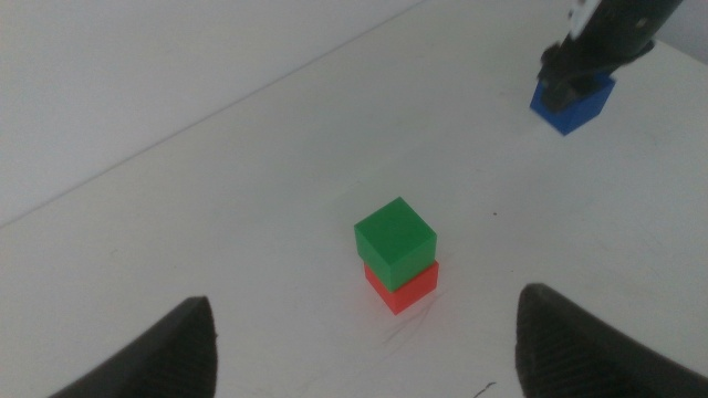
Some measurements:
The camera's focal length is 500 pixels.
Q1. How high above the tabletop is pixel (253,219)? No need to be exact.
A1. 0 in

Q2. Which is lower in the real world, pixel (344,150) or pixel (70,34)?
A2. pixel (344,150)

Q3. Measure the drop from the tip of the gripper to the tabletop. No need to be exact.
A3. 14 in

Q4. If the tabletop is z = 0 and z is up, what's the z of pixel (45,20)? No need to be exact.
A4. 8 in

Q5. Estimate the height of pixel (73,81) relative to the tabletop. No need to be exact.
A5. 5 in

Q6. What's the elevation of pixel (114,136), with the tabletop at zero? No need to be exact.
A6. 2 in

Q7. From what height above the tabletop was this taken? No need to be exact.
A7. 18 in

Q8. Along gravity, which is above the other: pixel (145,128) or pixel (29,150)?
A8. pixel (29,150)

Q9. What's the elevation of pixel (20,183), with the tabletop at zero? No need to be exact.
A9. 2 in

